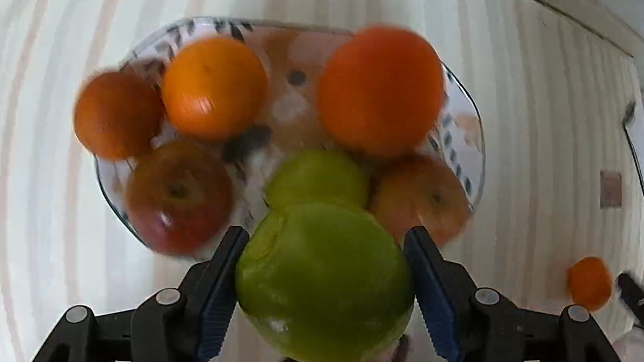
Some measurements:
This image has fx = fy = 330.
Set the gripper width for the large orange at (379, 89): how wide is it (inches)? Looks like 2.9 in.
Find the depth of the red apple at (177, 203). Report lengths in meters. Approximately 0.150 m.
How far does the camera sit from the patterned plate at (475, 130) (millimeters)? About 238 mm.
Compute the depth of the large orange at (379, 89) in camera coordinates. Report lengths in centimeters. That's 17.0 cm.
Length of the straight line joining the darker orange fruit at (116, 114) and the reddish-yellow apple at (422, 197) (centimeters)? Straight line: 17.0 cm.
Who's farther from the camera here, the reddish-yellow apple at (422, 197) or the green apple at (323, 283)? Farther: the reddish-yellow apple
